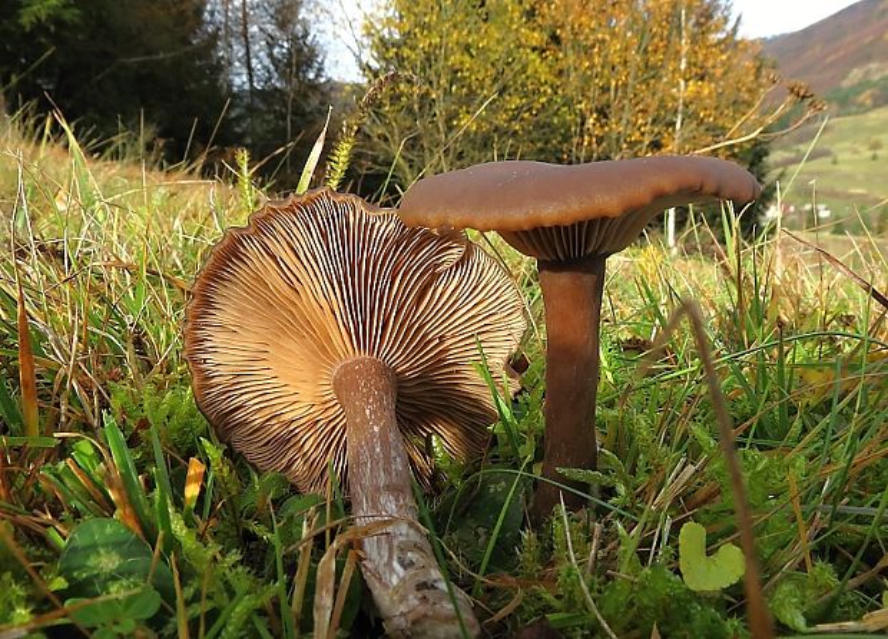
1. Planning a pinch grasp on the mushroom stem at pixel x=569, y=373: how wide is it? In cm, please. Just the number.
1.1
2. What would a ruler say the mushroom stem at pixel x=569, y=373 is, lengthwise? In cm, please. Just the number.
5.5
3. how far apart the dry grass blade at pixel x=27, y=373 and the mushroom stem at pixel x=569, y=373
In cm, please. Just the number.
11.3
4. How far is the mushroom stem at pixel x=569, y=373 from me, looking through this camera? In cm, please. Just the number.
19.2
